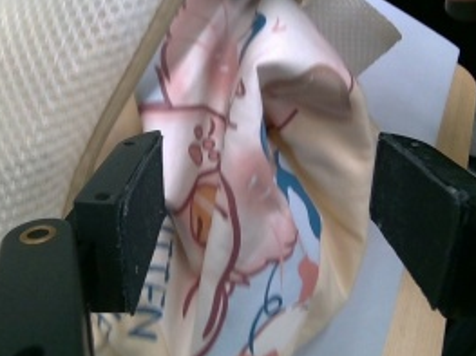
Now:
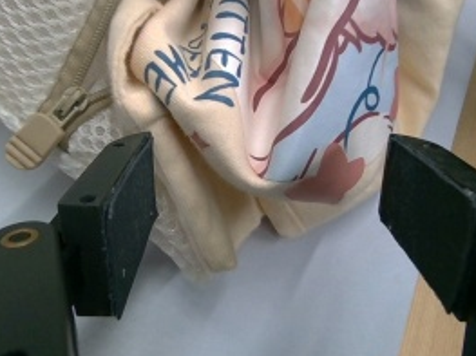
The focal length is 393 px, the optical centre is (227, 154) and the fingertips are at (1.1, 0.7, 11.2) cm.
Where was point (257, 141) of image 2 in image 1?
[183, 350]
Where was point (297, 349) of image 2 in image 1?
out of view
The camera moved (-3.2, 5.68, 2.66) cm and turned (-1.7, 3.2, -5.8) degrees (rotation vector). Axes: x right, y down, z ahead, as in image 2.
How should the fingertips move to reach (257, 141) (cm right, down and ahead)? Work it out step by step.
Same point in image 1: (183, 350)
Lens distortion: small
Without the rotation = (183, 350) rotated by (1.7, -3.2, 5.8) degrees = (142, 331)
Disparity in y = 331 - 141 = 190 px
Pixels from centre = 331 - 154 = 177 px
Depth = (focal length * move down - pixels from centre * move ahead) / disparity = (393 * 5.68 - 177 * 2.66) / 190 = (2232.24 - 470.82) / 190 = 1761.42 / 190 = 9.3 cm
Right of the camera = (x - centre x) * depth / focal length = (257 - 227) * 9.3 / 393 = 0.7 cm
Down from the camera = (y - centre y) * depth / focal length = (141 - 154) * 9.3 / 393 = -0.3 cm
Offset = (right, down, depth) - fingertips = (0.7, -0.3, 9.3) - (1.1, 0.7, 11.2) = (-0.4, -1.0, -1.9) cm
Would the fingertips close on that exact spot? maybe
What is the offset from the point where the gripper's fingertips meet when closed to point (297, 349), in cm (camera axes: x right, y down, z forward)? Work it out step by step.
Same point in image 1: out of view, so can't triangulate
Depth ~ 14.4 cm
Right of the camera = (x - centre x) * depth / focal length = (297 - 227) * 14.4 / 393 = 2.6 cm
Down from the camera = (y - centre y) * depth / focal length = (349 - 154) * 14.4 / 393 = 7.1 cm
Offset = (right, down, depth) - fingertips = (2.6, 7.1, 14.4) - (1.1, 0.7, 11.2) = (1.5, 6.4, 3.2) cm
Would the fingertips close on that exact spot? no
